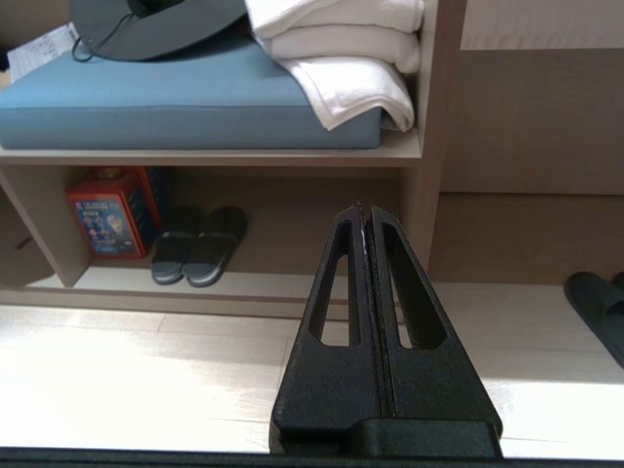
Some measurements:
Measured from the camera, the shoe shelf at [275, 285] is 97.9 cm away.
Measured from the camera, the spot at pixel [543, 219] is 119.0 cm away.
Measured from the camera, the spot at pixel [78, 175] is 101.8 cm away.
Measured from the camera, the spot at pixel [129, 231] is 102.5 cm away.
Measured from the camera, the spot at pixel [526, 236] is 114.0 cm away.
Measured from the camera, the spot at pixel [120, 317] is 102.8 cm away.
